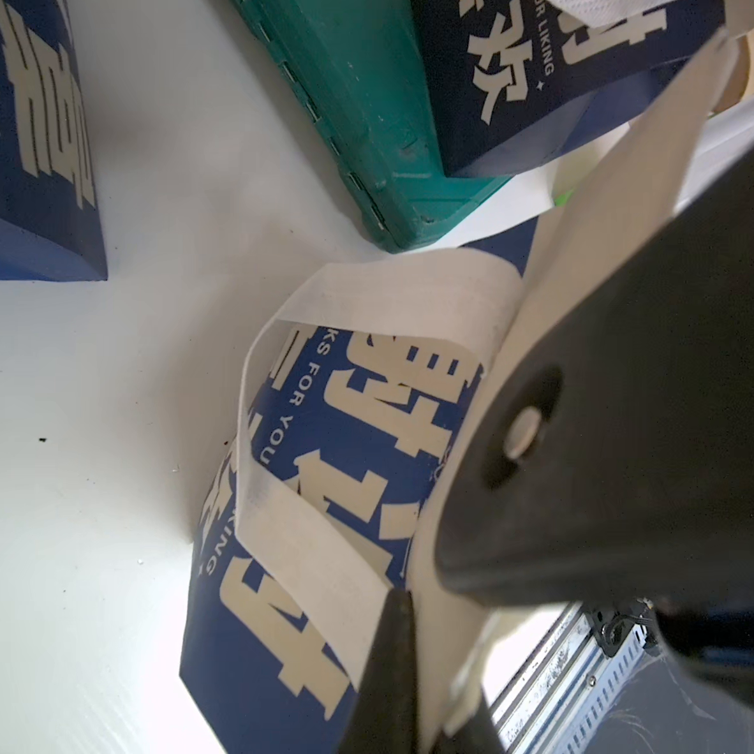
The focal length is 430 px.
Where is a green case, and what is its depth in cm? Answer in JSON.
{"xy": [335, 34], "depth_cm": 26.5}
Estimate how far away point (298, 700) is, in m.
0.133
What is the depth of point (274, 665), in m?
0.142
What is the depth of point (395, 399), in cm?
15.8
